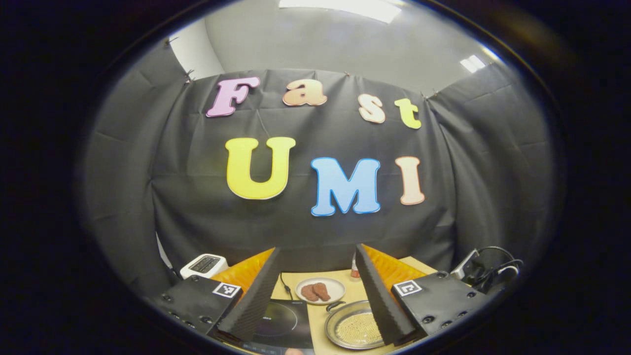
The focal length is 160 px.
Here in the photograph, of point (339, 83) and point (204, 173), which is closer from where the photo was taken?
point (204, 173)

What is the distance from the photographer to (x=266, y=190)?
2.364 feet

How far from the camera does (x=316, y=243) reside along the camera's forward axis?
28.87 inches

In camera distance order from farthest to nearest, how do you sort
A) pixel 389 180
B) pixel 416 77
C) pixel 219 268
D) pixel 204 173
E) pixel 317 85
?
pixel 416 77
pixel 317 85
pixel 389 180
pixel 204 173
pixel 219 268

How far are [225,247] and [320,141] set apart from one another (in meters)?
0.820

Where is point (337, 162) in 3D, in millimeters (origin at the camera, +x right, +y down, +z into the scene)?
(114, -96, 792)

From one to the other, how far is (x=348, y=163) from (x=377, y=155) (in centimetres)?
18.7

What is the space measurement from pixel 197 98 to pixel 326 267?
1498 millimetres

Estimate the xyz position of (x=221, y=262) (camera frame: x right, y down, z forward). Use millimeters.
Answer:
(-391, 392, 482)

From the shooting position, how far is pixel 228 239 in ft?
2.180

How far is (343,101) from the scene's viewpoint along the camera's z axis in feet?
2.883

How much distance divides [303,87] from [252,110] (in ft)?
1.327

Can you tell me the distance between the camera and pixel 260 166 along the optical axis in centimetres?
74.0

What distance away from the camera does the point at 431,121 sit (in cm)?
89.5

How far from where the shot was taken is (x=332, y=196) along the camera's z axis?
2.531ft

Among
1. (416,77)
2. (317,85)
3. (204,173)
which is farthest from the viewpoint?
(416,77)

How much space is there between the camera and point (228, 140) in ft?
2.388

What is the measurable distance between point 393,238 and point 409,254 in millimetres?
201

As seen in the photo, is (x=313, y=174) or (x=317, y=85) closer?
(x=313, y=174)

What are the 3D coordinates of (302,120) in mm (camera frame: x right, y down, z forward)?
(-70, -371, 815)

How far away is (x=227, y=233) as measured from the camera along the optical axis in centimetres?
66.7

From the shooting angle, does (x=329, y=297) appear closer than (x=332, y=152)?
Yes

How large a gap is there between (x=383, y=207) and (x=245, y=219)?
714 mm
